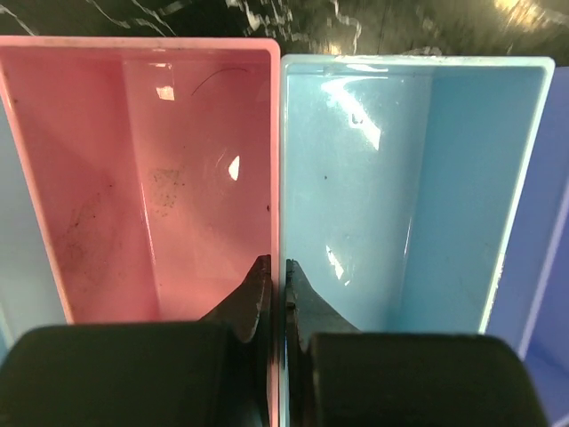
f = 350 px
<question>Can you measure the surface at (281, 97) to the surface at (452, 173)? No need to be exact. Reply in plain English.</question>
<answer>About 9cm apart.</answer>
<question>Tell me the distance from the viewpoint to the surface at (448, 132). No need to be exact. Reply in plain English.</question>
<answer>About 14cm.</answer>
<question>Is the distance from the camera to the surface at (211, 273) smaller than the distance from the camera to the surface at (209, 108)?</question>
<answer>no</answer>
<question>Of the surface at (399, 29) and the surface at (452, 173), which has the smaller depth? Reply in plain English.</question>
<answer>The surface at (452, 173) sits closer.</answer>
